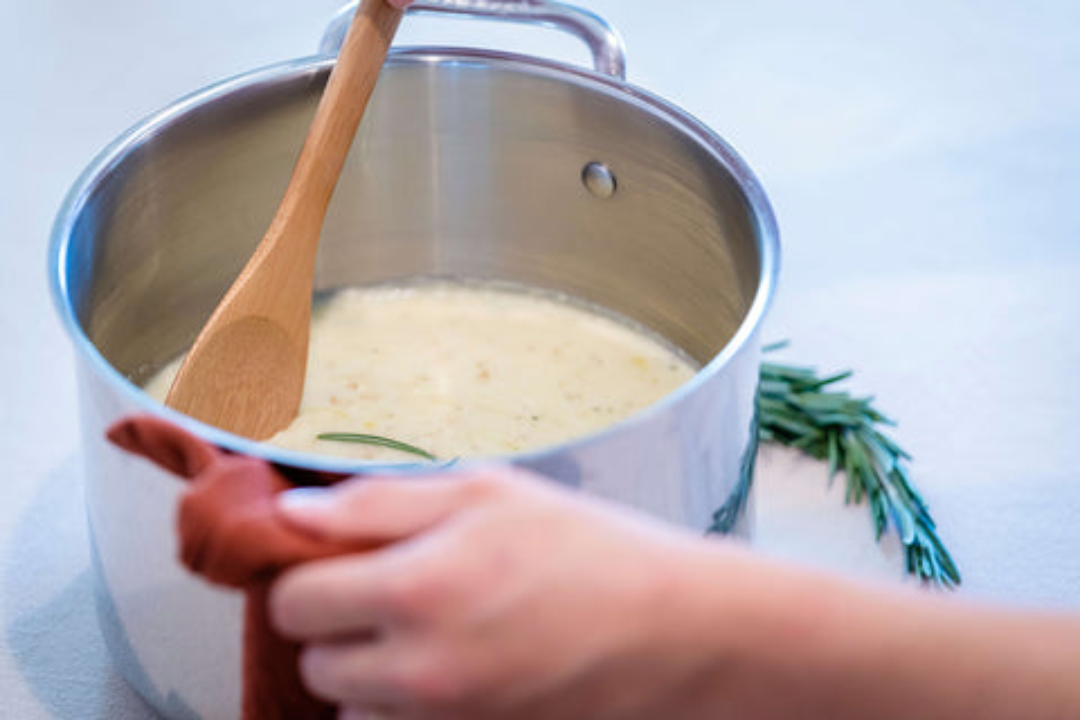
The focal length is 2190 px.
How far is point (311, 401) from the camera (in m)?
0.765
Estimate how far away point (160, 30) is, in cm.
101.8
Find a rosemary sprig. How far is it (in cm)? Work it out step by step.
Position in the image: (853, 457)
Endpoints: (768, 349), (959, 583)
Apparent size = √((959 − 768)² + (583 − 349)²) = 302 px
Real size ≈ 10.6 cm
Depth = focal length × real size ÷ apparent size = 2190 × 10.6 ÷ 302 = 76.9 cm
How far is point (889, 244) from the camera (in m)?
0.880
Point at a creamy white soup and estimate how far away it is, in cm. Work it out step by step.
Position in the image: (466, 370)
Endpoints: (147, 388), (691, 365)
Apparent size = √((691 − 147)² + (388 − 365)²) = 544 px
Real size ≈ 19.9 cm
Depth = focal length × real size ÷ apparent size = 2190 × 19.9 ÷ 544 = 80.1 cm
